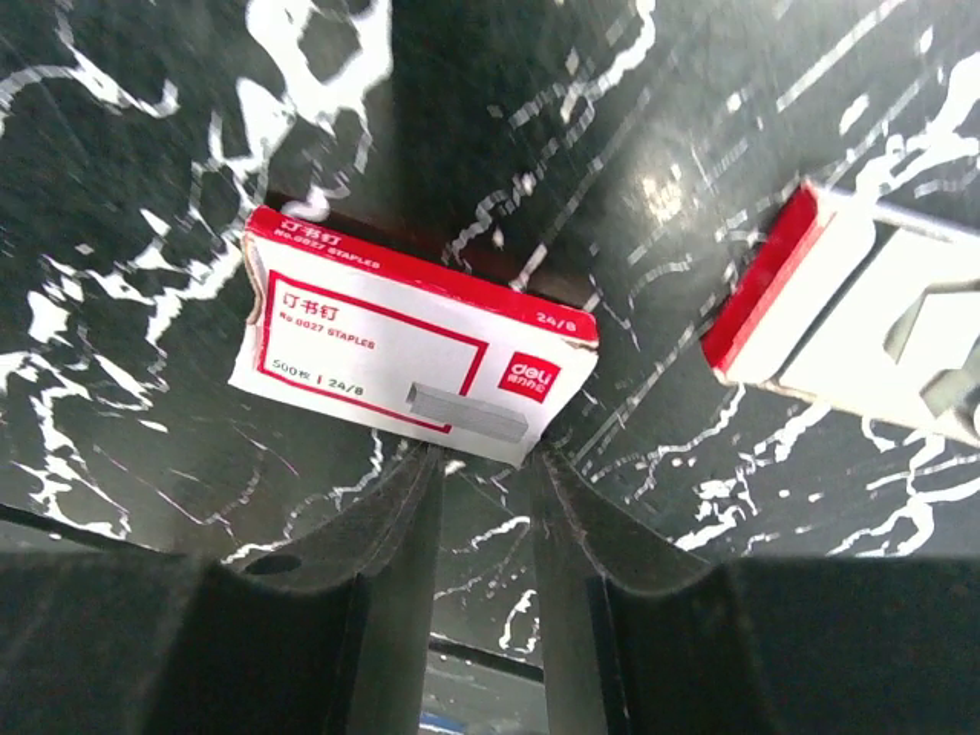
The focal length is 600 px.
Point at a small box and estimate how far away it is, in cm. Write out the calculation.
Position in the image: (378, 337)
Edge pixels: (256, 299), (566, 401)
Size in the image = sqrt((566 - 256)^2 + (401 - 299)^2) = 326 px
True size ≈ 6.4 cm
Depth = focal length * true size / size in the image = 600 * 6.4 / 326 = 11.8 cm
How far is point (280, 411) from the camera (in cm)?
14.8
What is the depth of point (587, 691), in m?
0.065
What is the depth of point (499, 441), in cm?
13.8
